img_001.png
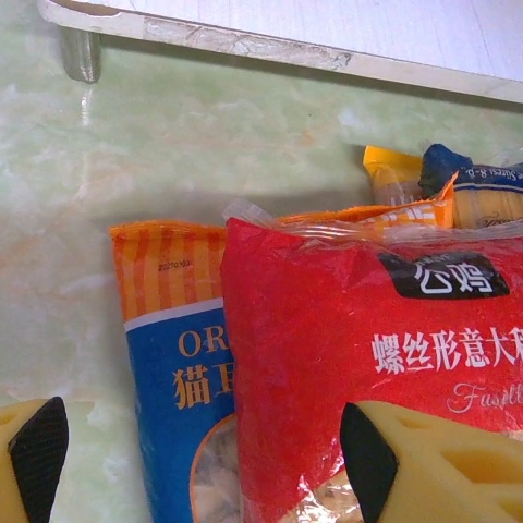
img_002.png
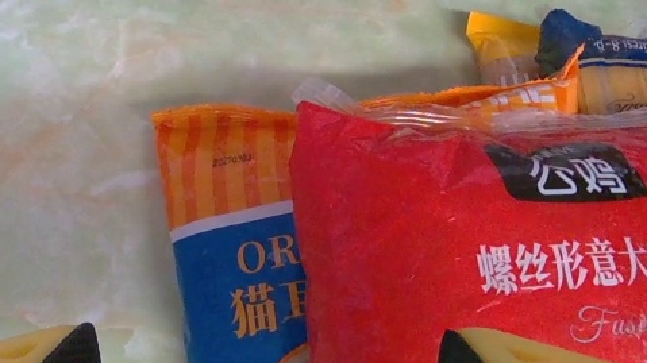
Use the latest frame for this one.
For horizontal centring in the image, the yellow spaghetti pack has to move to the right.
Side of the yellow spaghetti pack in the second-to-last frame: left.
